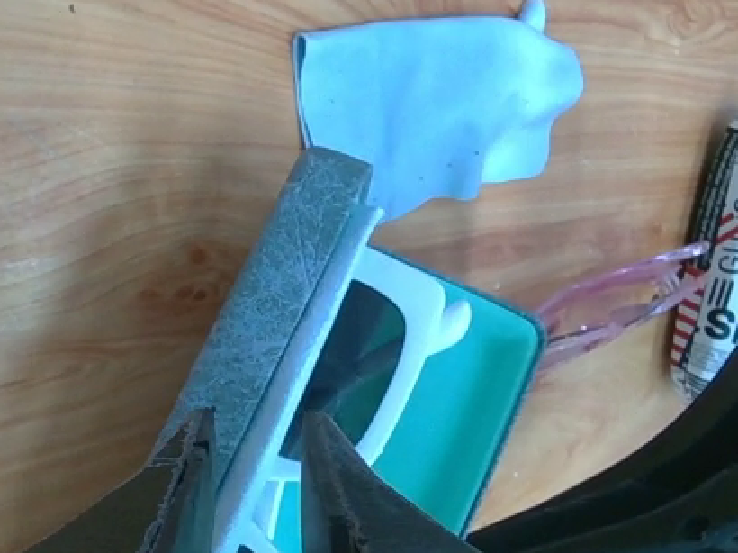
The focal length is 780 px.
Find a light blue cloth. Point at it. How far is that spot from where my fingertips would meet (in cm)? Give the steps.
Where the fingertips would meet: pixel (254, 426), depth ≈ 14.9 cm
Light blue cloth: pixel (431, 94), depth ≈ 25.2 cm
Forward = object depth − fingertip depth = 25.2 − 14.9 = 10.3 cm
Right of the fingertips ≈ 5.6 cm
Down from the fingertips ≈ -9.6 cm
Distance = √(forward² + right² + down²) = √(10.3² + 5.6² + (-9.6)²) = 15.2 cm
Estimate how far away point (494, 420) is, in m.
0.24
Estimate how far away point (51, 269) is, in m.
0.19
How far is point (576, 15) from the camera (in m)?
0.31
